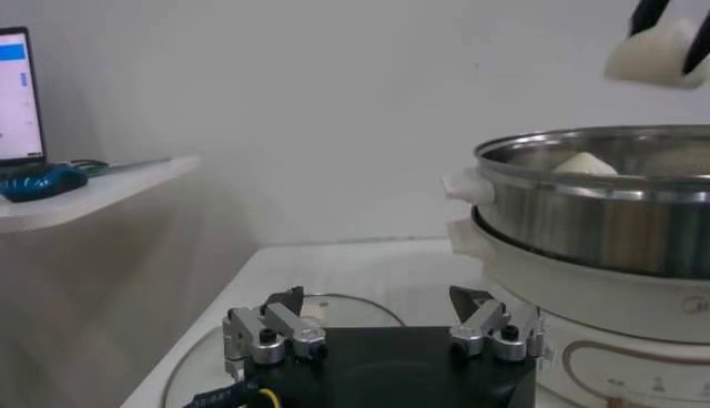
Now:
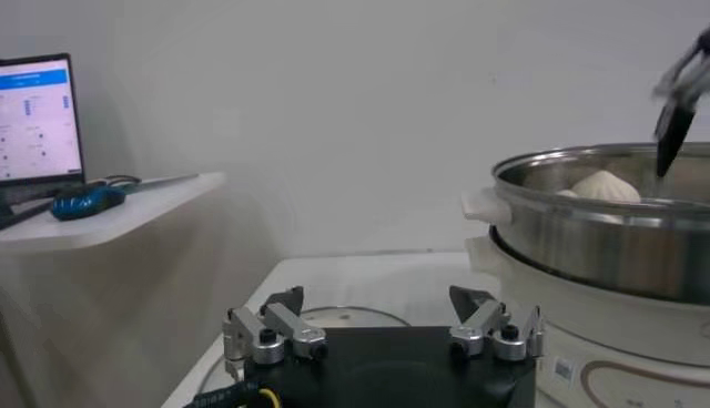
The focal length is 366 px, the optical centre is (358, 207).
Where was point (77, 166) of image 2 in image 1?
[37, 149]
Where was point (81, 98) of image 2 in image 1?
[42, 77]
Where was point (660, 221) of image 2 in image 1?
[643, 193]
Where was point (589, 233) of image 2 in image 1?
[573, 208]
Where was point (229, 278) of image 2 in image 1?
[205, 268]
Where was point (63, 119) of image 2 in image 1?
[21, 98]
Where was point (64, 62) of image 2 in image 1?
[22, 37]
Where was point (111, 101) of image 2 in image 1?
[76, 80]
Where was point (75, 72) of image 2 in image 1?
[35, 49]
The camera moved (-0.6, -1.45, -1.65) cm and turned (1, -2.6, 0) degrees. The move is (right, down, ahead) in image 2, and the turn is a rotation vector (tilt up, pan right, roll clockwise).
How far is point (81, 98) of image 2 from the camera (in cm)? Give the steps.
Match in image 1: (42, 77)
Lens distortion: small
Corrected for the turn = (42, 77) rotated by (-1, 2.6, 0) degrees = (72, 89)
Disparity in x = 72 - 81 = -9 px, too small to triangulate
Estimated depth ≈ 75.7 cm
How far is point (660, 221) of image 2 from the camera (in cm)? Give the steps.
Match in image 1: (643, 193)
Lens distortion: small
Corrected for the turn = (643, 193) rotated by (-1, 2.6, 0) degrees = (671, 199)
Disparity in y = 199 - 221 = -22 px
Pixels from centre = 199 - 207 = -8 px
Depth = (focal length * move down - pixels from centre * move ahead) / disparity = (366 * (-1.45) - (-8) * (-1.65)) / (-22) = (-530.7 - 13.2) / (-22) = -543.9 / (-22) = 24.7 cm
